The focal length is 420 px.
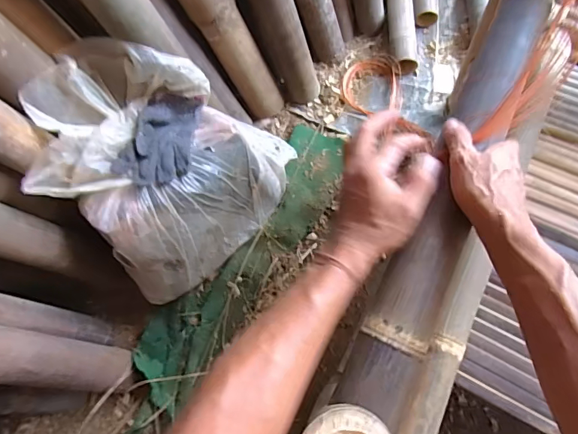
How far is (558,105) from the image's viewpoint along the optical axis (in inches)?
21.30

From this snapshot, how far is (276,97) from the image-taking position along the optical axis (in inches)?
36.56

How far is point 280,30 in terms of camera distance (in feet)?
2.475

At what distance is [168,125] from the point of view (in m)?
0.710

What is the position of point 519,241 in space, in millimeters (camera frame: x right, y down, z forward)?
(180, 19, 320)

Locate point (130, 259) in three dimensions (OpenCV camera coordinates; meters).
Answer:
(-0.243, 0.060, 0.702)

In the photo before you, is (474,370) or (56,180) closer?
(474,370)

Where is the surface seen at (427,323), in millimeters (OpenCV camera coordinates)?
(122, 91, 376)

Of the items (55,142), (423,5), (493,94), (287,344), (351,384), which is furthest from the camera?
(423,5)

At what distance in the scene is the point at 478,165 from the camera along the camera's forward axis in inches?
14.28

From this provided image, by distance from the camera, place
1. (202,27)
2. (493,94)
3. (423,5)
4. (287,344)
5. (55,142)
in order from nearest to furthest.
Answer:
(287,344)
(493,94)
(55,142)
(202,27)
(423,5)

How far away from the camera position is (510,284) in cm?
32.9

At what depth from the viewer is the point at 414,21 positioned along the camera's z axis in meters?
0.941

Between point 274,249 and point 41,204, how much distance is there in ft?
1.291

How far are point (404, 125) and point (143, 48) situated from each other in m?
0.541

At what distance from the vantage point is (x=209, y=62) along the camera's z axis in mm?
780

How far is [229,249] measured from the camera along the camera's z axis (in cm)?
83.2

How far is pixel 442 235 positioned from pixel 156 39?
496 millimetres

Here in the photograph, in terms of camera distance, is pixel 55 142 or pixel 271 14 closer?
pixel 55 142

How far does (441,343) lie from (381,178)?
21.6 centimetres

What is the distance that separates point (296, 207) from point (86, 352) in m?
0.417

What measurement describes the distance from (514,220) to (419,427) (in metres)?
0.252

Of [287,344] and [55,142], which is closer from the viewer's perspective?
[287,344]
